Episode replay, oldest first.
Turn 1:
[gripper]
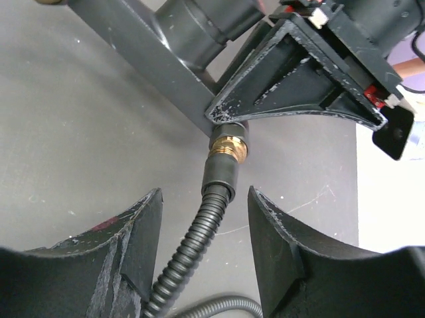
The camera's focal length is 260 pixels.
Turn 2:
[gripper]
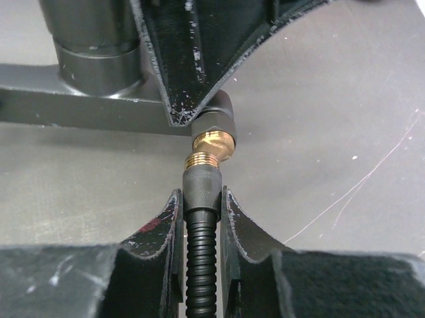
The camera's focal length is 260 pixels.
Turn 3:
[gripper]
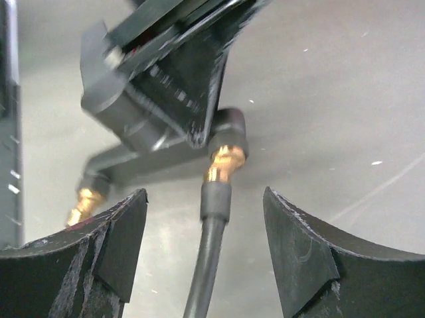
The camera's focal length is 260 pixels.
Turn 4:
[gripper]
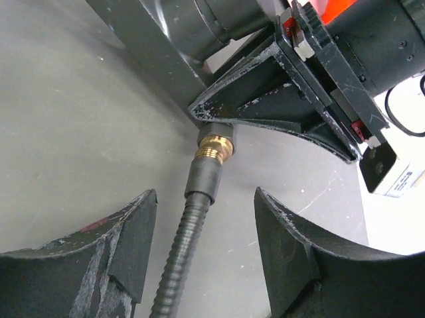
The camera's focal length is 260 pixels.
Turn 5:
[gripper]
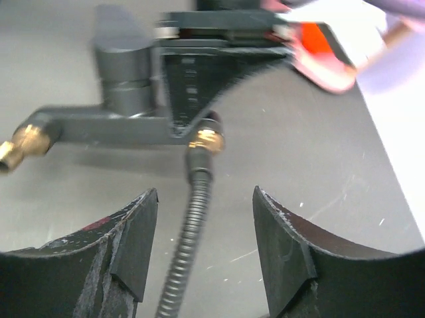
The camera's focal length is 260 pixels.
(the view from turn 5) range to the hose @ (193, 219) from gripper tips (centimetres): 2.8
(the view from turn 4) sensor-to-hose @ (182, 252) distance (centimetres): 14.0
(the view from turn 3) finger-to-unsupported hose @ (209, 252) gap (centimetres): 3.1
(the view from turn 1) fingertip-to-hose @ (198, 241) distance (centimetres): 2.9
